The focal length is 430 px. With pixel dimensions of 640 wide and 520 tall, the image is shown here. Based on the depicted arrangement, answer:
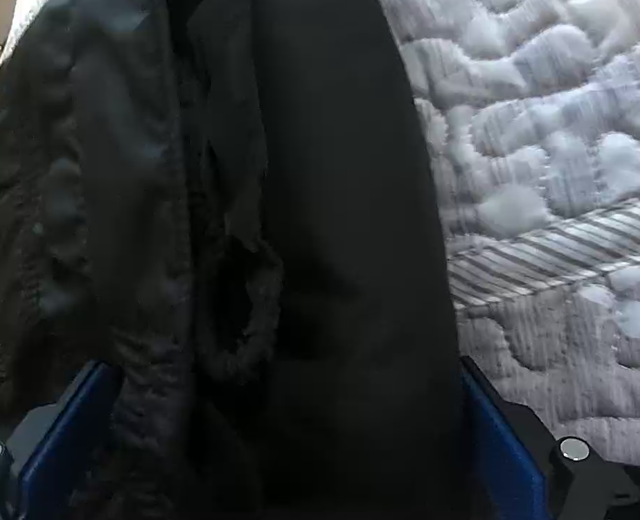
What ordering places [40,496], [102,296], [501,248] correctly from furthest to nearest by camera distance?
1. [501,248]
2. [102,296]
3. [40,496]

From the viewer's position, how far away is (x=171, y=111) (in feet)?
0.241

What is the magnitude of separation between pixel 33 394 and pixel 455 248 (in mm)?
152

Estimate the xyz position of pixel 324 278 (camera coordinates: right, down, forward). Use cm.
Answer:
(0.1, 0.4, 9.3)

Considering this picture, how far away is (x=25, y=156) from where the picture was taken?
0.111 metres

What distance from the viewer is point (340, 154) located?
9.4 cm

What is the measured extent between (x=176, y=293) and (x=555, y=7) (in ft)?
0.417

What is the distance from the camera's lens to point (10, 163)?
0.387 ft

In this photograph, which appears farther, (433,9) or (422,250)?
(433,9)

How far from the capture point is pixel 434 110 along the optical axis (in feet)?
0.395

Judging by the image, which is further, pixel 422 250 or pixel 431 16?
pixel 431 16

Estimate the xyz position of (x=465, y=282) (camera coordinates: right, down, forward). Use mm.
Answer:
(41, 7, 115)

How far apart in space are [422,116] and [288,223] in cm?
6.0

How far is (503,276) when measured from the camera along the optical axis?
0.358ft

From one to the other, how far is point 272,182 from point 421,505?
0.087m

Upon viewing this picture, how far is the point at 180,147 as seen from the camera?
0.074 meters

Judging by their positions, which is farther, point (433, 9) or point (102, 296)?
point (433, 9)

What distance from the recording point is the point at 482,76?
0.363 ft

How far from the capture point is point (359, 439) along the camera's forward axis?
9.0 cm

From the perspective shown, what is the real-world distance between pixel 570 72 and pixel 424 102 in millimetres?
47

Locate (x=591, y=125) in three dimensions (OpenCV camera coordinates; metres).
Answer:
(0.075, -0.035, 0.094)

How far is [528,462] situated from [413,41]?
12.1 centimetres

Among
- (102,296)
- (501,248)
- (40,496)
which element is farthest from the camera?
(501,248)
